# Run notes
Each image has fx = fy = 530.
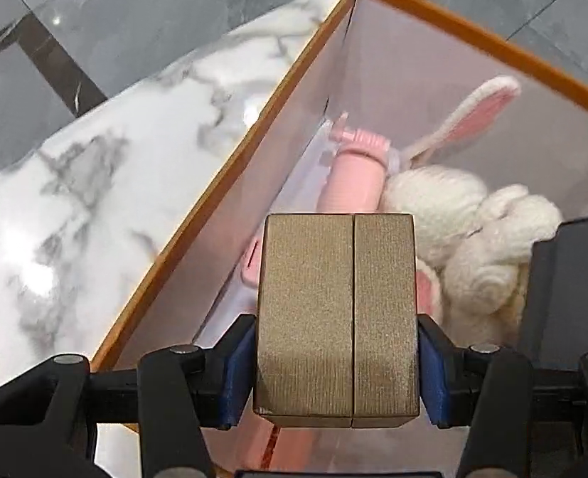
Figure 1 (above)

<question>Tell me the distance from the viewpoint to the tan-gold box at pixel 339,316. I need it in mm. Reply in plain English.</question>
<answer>The tan-gold box at pixel 339,316 is at a depth of 125 millimetres.</answer>
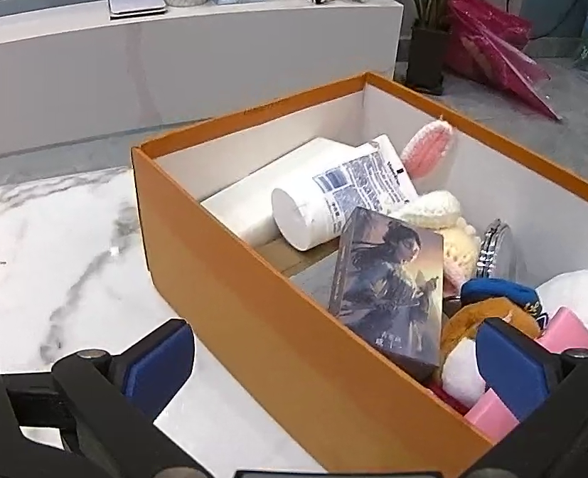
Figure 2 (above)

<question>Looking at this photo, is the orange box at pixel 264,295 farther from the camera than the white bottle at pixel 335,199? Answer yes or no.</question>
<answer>No.</answer>
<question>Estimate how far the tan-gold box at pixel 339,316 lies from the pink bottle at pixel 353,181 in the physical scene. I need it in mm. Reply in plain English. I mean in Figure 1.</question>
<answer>The distance separating the pink bottle at pixel 353,181 and the tan-gold box at pixel 339,316 is roughly 127 millimetres.</answer>
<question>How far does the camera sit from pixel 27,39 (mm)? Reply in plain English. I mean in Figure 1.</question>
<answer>Relative to the camera, pixel 27,39 sits at a depth of 776 millimetres.</answer>
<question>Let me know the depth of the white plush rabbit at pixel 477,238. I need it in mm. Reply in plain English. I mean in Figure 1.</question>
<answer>The white plush rabbit at pixel 477,238 sits 221 millimetres from the camera.</answer>
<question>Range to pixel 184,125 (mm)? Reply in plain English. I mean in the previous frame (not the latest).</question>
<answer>From the lens, pixel 184,125 is about 296 millimetres away.</answer>
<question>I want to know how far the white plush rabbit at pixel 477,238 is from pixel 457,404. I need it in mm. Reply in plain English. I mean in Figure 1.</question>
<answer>The white plush rabbit at pixel 477,238 and pixel 457,404 sit about 136 millimetres from each other.</answer>
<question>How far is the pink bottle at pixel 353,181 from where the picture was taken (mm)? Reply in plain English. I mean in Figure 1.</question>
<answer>Along the camera's viewing axis, the pink bottle at pixel 353,181 is 243 millimetres out.</answer>
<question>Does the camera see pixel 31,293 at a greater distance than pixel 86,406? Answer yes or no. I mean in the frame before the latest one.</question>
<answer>Yes.</answer>
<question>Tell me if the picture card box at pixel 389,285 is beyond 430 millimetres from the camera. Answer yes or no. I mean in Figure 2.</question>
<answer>No.</answer>
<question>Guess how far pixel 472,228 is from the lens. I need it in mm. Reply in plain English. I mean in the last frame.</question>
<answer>From where the picture was taken, pixel 472,228 is about 332 millimetres away.</answer>
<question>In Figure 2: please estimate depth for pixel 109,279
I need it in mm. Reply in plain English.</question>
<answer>Pixel 109,279 has a depth from the camera of 359 millimetres.</answer>
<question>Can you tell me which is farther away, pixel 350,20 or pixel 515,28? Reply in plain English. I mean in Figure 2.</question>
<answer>In terms of distance to the camera, between pixel 350,20 and pixel 515,28 the larger belongs to pixel 515,28.</answer>
